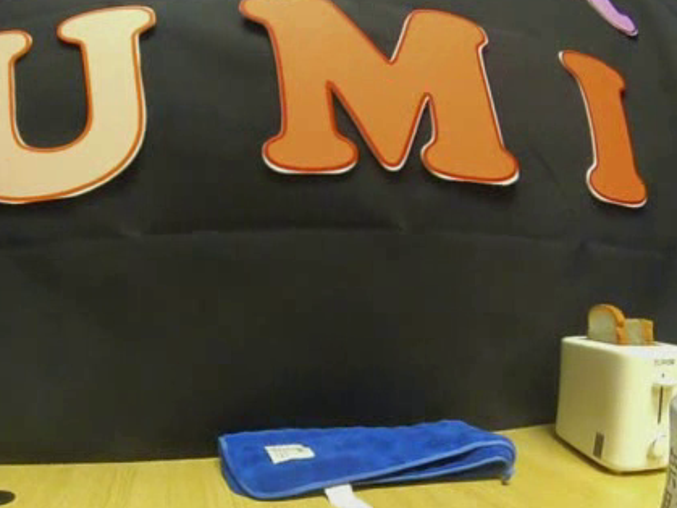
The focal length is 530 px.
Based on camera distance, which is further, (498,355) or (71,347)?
(498,355)

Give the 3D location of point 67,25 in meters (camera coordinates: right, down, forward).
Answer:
(-0.311, -0.381, 0.585)

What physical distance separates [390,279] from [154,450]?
15.65 inches

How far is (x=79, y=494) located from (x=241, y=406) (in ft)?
0.788

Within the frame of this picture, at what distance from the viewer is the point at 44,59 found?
0.579 m

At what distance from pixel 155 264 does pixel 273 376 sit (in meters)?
0.215

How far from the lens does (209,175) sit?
2.037 feet

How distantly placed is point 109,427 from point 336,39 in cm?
66.9

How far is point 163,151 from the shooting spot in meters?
0.607

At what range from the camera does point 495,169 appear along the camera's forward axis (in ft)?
2.253

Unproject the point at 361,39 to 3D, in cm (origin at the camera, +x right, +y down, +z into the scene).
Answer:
(6.4, -33.5, 67.1)

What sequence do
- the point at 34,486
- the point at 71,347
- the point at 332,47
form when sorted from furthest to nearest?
the point at 332,47
the point at 71,347
the point at 34,486

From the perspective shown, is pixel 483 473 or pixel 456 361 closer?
pixel 483 473

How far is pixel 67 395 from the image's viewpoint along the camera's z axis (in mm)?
556

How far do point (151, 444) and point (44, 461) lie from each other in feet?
0.497

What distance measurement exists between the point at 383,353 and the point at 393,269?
12.0 cm

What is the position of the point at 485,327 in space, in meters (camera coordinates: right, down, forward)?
(0.204, 0.096, 0.686)

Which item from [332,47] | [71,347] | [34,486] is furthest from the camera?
[332,47]

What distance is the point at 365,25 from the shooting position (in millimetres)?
679

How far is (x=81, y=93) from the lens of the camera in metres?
0.589

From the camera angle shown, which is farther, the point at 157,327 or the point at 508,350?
the point at 508,350

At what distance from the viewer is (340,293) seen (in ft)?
2.125

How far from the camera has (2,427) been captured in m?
0.522
